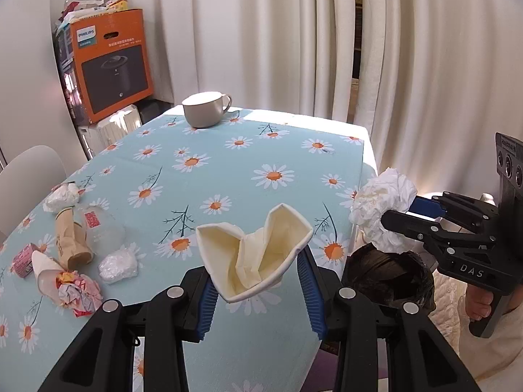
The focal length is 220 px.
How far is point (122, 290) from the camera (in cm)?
19.8
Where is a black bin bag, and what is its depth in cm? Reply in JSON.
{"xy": [390, 278], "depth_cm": 55.1}
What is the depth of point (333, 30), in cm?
59.7
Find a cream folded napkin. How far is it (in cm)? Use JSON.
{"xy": [253, 249], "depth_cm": 10.1}
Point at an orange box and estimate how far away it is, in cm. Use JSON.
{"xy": [112, 65], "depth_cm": 76.2}
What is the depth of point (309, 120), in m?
0.516
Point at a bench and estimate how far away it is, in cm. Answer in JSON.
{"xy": [224, 162], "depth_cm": 38.3}
